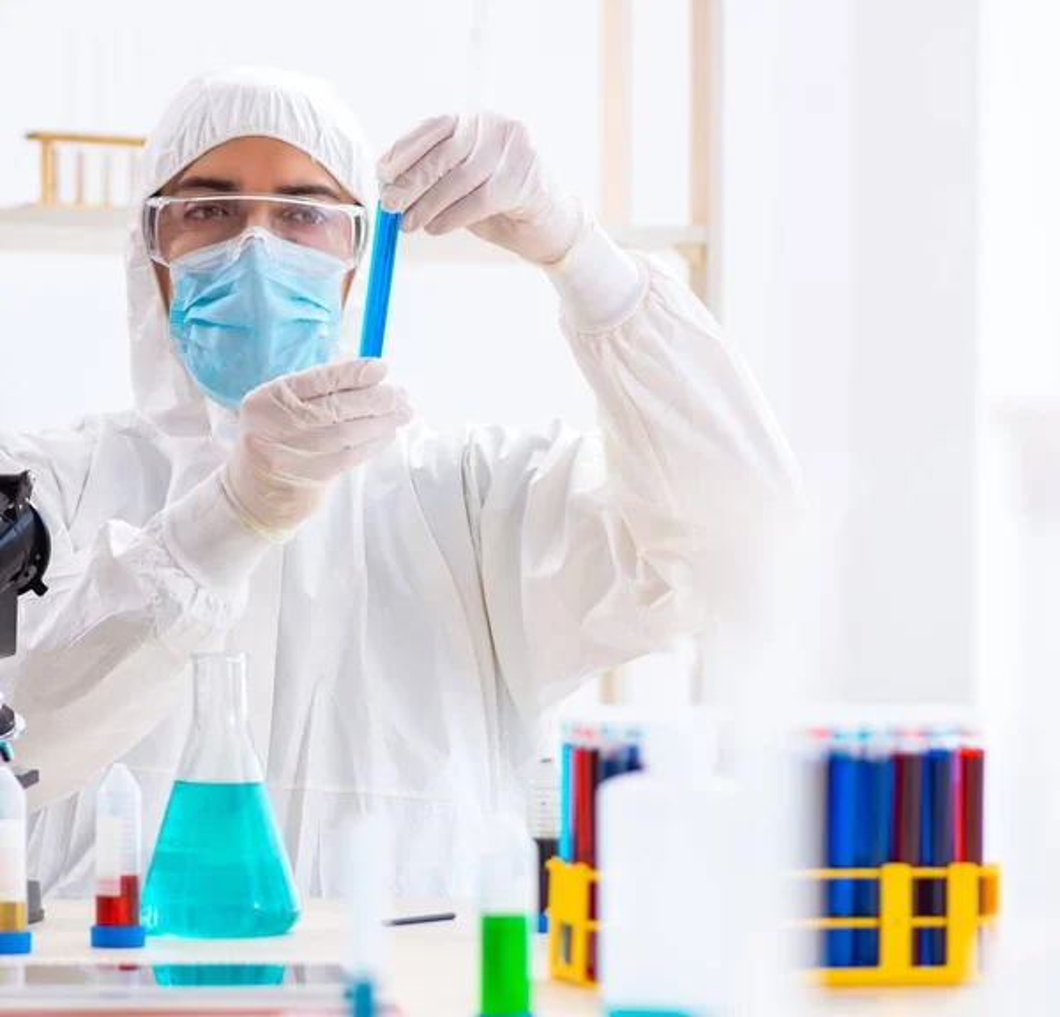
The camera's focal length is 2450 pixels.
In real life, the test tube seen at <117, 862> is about 0.1 m long.
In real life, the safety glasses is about 0.2 m long.
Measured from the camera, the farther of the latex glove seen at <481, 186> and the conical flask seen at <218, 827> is the latex glove.
